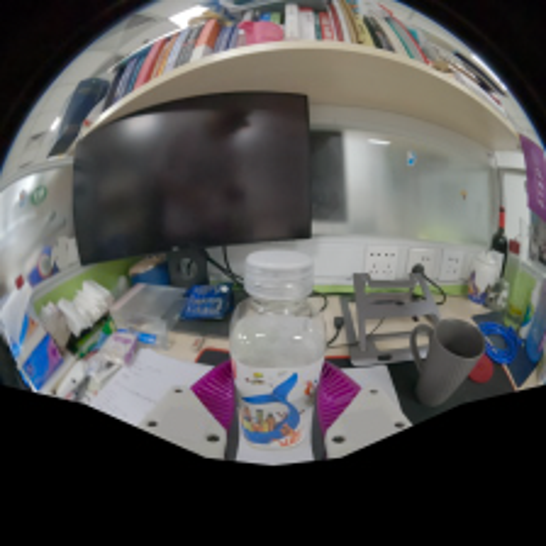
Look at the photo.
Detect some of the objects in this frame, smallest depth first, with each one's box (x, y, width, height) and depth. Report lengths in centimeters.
white paper sheet: [90, 349, 122, 78]; 22.0 cm
black monitor: [73, 93, 239, 173]; 35.5 cm
gray laptop stand: [341, 273, 98, 93]; 36.3 cm

